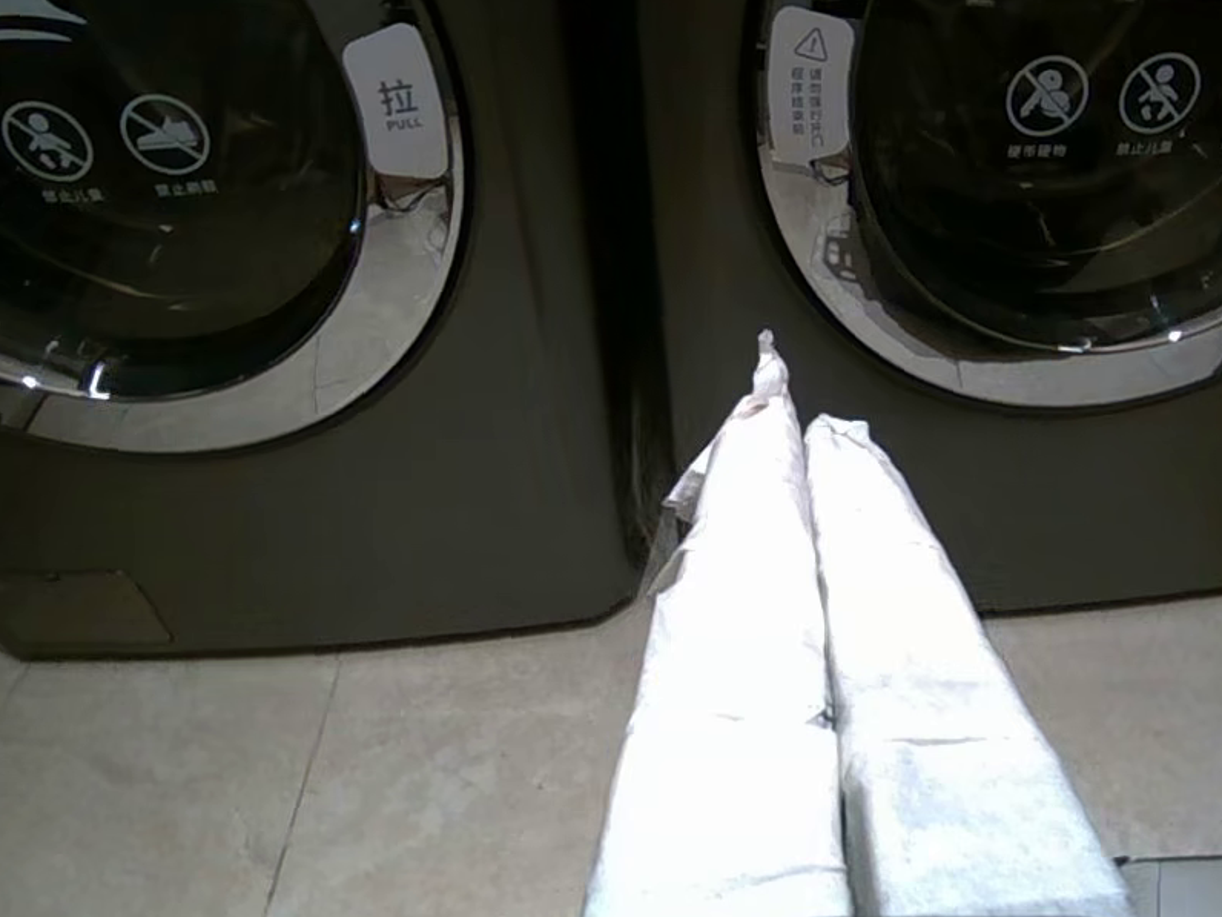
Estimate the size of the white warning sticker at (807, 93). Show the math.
True size ~ 9.6 cm
Opposite edges: (803, 163), (813, 11)
Size in pixels = sqrt((813 - 803)**2 + (163 - 11)**2) = 152 px
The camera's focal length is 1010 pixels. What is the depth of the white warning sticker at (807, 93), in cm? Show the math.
Depth = focal length * true size / size in pixels = 1010 * 9.6 / 152 = 63.8 cm
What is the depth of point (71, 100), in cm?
63.6
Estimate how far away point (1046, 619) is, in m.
1.060
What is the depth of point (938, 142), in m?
0.692
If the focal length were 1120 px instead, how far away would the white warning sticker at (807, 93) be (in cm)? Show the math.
Depth = focal length * true size / size in pixels = 1120 * 9.6 / 152 = 70.7 cm
